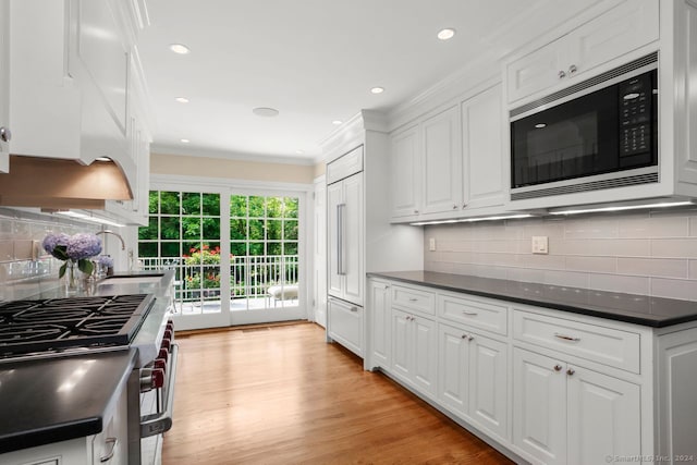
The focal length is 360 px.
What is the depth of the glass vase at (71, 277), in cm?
201.2
